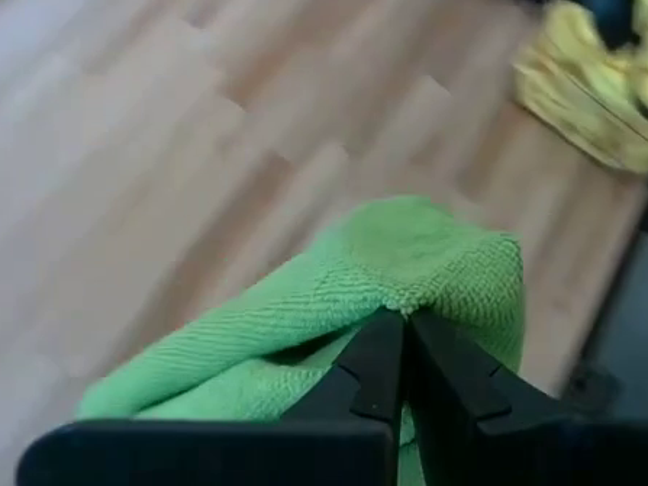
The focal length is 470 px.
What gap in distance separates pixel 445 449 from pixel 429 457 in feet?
0.03

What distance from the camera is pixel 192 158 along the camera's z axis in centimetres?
48.3

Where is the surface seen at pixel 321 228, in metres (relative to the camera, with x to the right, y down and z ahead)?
(-0.002, -0.015, 0.489)

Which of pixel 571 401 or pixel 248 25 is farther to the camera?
pixel 248 25

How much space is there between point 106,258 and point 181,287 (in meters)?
0.07

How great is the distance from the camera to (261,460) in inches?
1.39

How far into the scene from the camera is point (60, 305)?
43.3 centimetres

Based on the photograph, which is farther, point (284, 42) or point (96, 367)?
point (284, 42)

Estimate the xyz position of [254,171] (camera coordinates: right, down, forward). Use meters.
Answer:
(-0.070, -0.073, 0.491)

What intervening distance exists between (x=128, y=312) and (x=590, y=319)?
0.49 m

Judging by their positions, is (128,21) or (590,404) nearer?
(590,404)

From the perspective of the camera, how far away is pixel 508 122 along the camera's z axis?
0.56 meters

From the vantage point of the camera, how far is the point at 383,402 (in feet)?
0.21

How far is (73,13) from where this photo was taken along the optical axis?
49.6cm

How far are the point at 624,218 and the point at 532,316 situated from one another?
191 mm

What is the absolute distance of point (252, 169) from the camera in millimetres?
491

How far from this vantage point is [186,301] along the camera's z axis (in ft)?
1.48
